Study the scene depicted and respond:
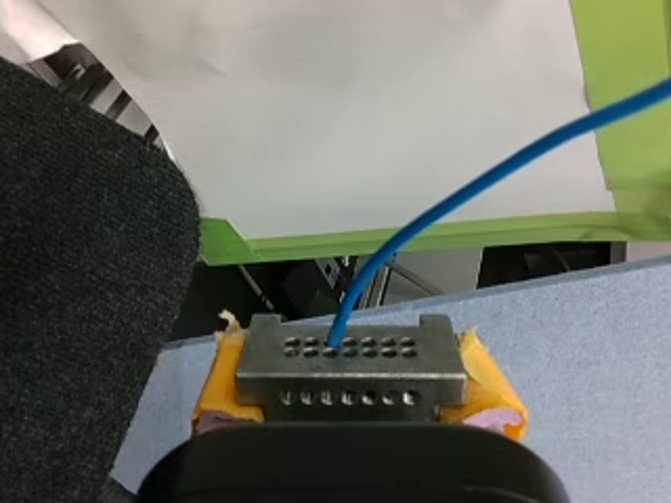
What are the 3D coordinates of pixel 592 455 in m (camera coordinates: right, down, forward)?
(0.180, 0.143, 0.439)

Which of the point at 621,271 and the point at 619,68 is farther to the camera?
the point at 621,271

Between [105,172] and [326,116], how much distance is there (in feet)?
0.49

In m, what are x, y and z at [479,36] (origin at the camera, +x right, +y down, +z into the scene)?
(0.058, -0.087, 0.259)

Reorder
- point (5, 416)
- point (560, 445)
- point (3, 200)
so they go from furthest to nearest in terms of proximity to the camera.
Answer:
point (560, 445) > point (3, 200) > point (5, 416)

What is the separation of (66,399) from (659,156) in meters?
0.32

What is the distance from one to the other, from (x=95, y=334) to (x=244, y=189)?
125 millimetres

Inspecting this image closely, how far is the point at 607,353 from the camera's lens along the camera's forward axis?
0.36 m

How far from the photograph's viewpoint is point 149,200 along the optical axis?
39.8cm

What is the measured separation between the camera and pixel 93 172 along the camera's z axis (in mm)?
383

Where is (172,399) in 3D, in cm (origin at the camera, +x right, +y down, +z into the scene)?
(-12.1, 11.1, 47.0)

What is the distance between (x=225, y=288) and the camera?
0.78 metres

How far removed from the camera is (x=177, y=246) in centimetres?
40.1

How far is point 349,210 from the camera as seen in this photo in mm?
384

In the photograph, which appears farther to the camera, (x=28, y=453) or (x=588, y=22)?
(x=28, y=453)

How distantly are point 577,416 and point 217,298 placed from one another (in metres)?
0.47

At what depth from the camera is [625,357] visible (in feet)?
1.20

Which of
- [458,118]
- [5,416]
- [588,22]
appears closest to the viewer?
[588,22]

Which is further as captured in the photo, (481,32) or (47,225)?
(47,225)

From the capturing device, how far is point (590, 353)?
0.37 metres

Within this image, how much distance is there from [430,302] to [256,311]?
48.1cm

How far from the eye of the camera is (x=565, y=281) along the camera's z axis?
0.34m

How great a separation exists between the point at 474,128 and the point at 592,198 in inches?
2.84
